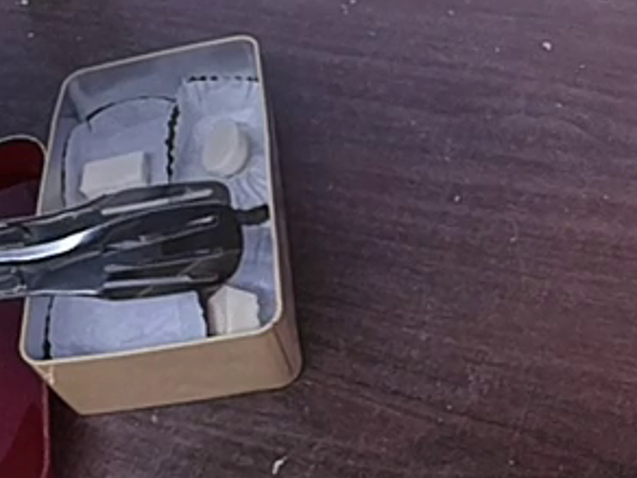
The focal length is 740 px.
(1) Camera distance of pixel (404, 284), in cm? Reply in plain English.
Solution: Its depth is about 34.7 cm.
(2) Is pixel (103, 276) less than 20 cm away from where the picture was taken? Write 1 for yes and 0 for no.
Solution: 0
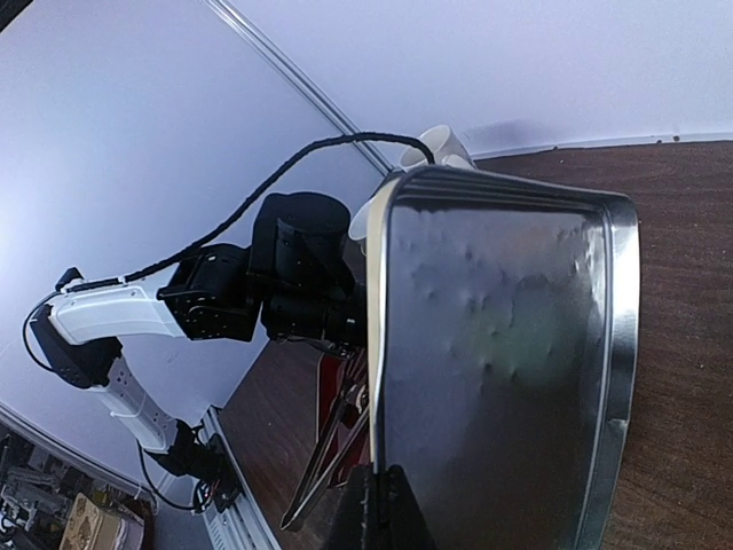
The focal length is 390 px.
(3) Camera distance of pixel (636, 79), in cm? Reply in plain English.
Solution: Its depth is about 37.7 cm.
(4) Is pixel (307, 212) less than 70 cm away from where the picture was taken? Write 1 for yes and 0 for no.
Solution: 1
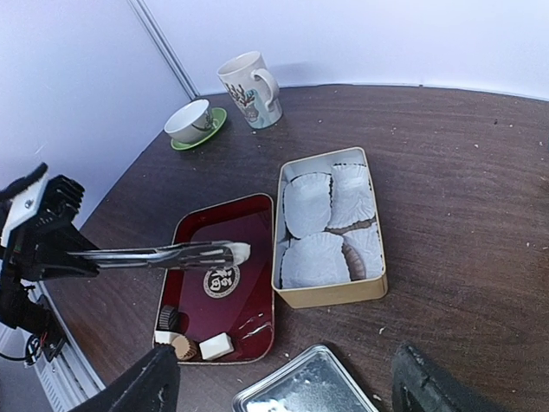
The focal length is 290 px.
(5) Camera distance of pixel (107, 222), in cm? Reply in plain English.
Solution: Its depth is about 59.3 cm.
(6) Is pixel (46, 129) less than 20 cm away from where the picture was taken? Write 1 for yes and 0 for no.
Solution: 0
